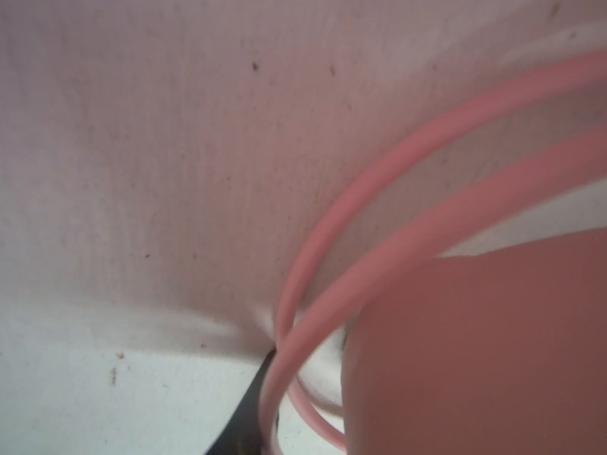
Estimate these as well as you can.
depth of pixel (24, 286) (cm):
7
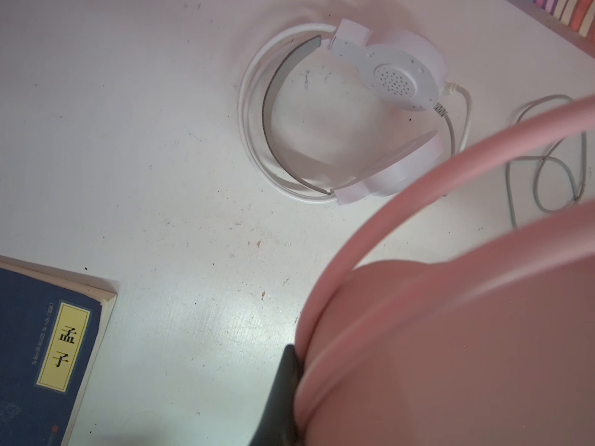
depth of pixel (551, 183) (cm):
40
